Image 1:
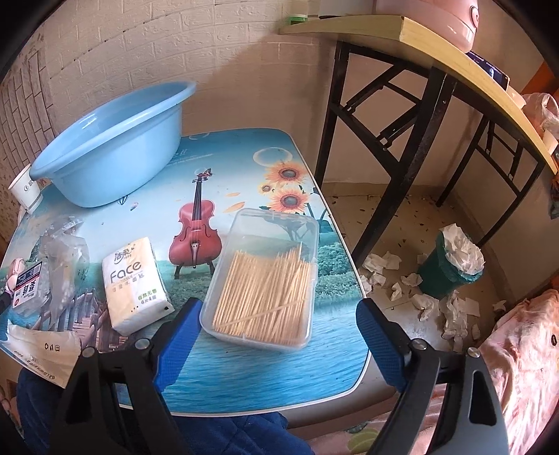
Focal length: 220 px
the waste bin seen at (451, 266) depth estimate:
555 millimetres
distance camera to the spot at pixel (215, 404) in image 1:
97 millimetres
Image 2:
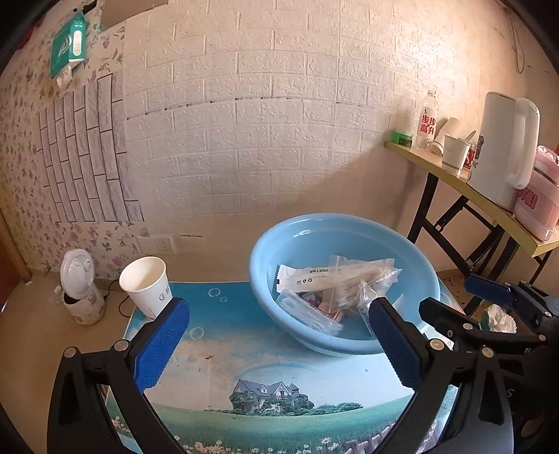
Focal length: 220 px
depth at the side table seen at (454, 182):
344 millimetres
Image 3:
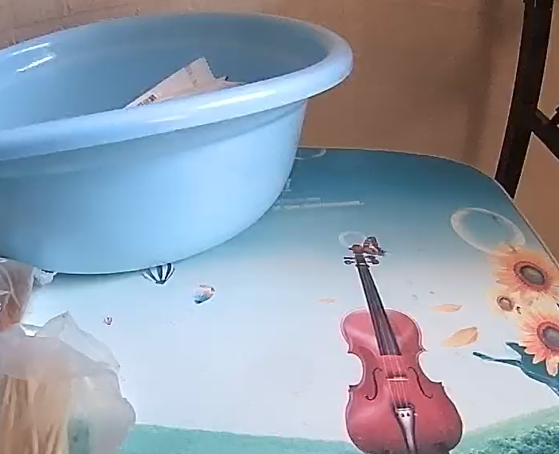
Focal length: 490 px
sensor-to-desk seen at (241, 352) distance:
192 millimetres
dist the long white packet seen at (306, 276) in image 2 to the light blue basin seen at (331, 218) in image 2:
115 millimetres
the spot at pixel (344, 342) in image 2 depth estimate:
166 millimetres
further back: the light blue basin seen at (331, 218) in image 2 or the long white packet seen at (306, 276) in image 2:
The light blue basin
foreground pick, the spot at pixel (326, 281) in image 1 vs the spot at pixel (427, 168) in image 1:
The spot at pixel (326, 281) in image 1
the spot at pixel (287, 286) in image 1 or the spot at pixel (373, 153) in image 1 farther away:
The spot at pixel (373, 153) in image 1
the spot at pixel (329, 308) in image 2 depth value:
272 millimetres
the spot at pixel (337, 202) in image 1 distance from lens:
1014 millimetres
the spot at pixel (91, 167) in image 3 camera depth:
169 millimetres
